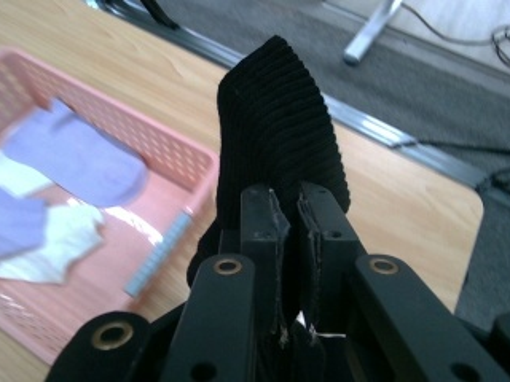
What's the depth to the pink perforated basket? I need it in centimeters.
40.0 cm.

The black ribbed cloth at (279, 152) and the lavender cloth at (54, 144): which is further from the camera?
The lavender cloth.

Before the grasp: does the lavender cloth at (54, 144) fit within a 16 cm grip aperture? (Y/N)
Y.

